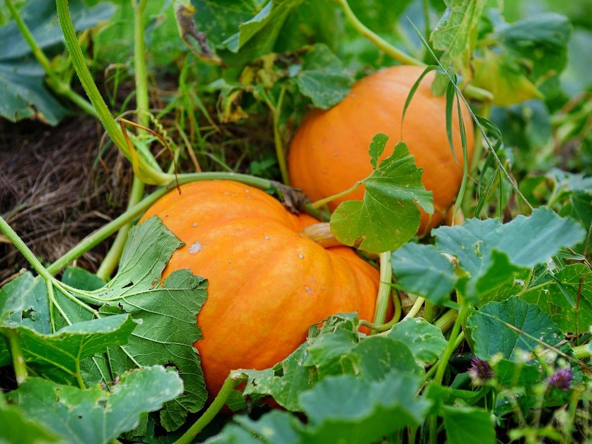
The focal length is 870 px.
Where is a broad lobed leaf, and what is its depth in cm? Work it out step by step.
Pixel: (385, 206)
Opposite edges: (353, 245), (417, 168)
Span in the image = sqrt((417 - 353)^2 + (245 - 168)^2) = 100 px
Actual span: about 12.2 cm
Distance = focal length * actual span / span in the image = 870 * 12.2 / 100 = 106.1 cm
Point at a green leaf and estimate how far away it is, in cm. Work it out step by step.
Pixel: (155, 316)
Opposite edges: (141, 224), (174, 428)
Span in the image = sqrt((174 - 141)^2 + (428 - 224)^2) = 207 px
Actual span: about 24.7 cm
Distance = focal length * actual span / span in the image = 870 * 24.7 / 207 = 103.8 cm
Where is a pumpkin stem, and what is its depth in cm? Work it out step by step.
Pixel: (321, 235)
Opposite edges: (304, 227), (343, 244)
Span in the image = sqrt((343 - 304)^2 + (244 - 227)^2) = 43 px
Actual span: about 5.7 cm
Distance = focal length * actual span / span in the image = 870 * 5.7 / 43 = 115.3 cm
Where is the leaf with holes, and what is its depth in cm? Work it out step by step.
Pixel: (511, 335)
Opposite edges: (469, 330), (557, 328)
Span in the image = sqrt((557 - 469)^2 + (330 - 328)^2) = 88 px
Actual span: about 10.0 cm
Distance = focal length * actual span / span in the image = 870 * 10.0 / 88 = 98.9 cm
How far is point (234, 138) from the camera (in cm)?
145.2
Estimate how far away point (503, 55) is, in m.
1.45
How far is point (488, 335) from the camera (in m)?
0.97
